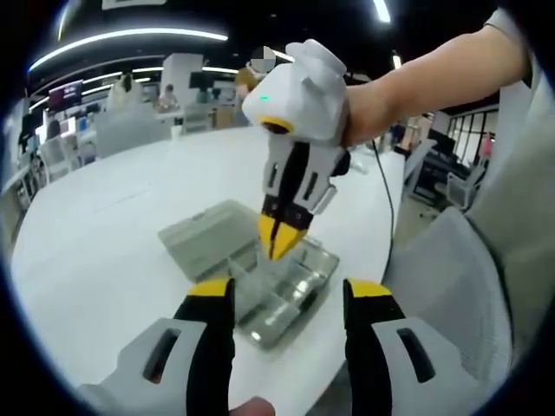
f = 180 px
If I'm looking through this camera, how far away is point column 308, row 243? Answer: 27.2 cm
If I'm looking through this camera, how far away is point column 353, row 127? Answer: 16.3 cm
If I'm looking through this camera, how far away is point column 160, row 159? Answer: 61.4 cm
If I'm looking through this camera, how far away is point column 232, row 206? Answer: 34.7 cm
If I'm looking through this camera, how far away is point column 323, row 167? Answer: 15.8 cm
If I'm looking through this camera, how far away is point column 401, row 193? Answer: 61.7 cm
